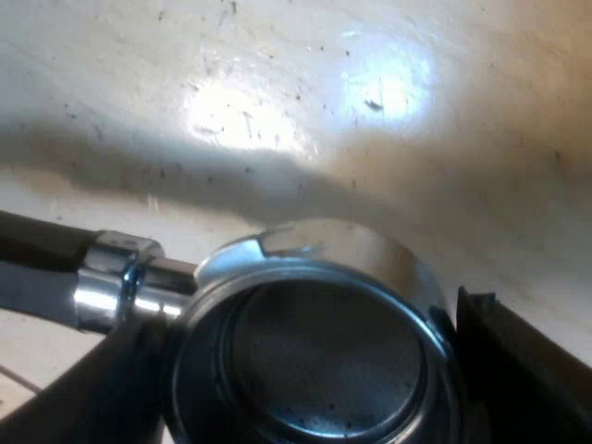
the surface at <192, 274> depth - 5.4 in
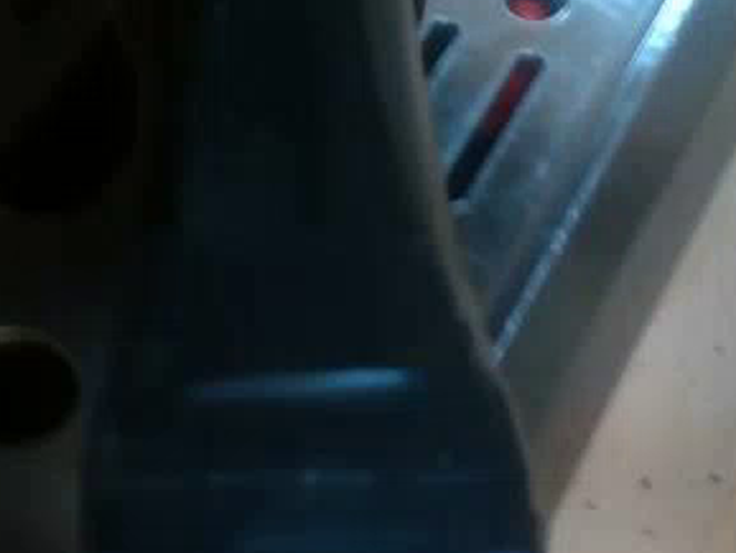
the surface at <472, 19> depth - 10.5 in
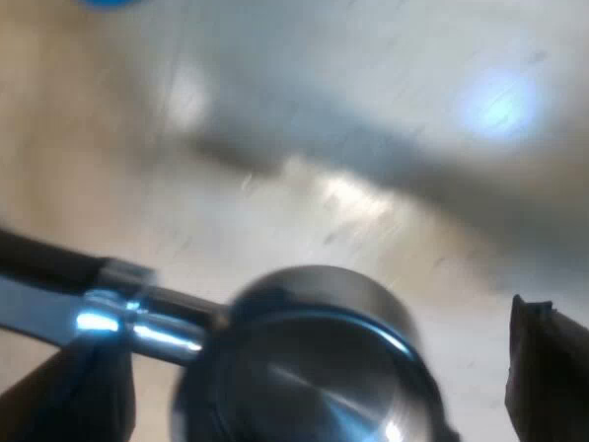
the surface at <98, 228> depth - 12.3 in
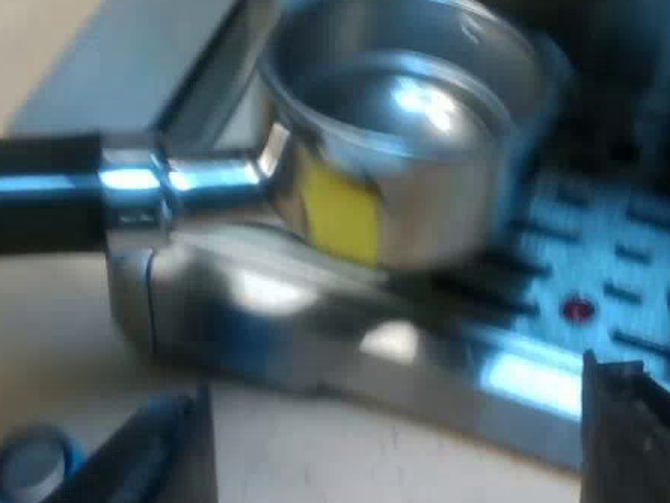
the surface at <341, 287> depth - 11.9 in
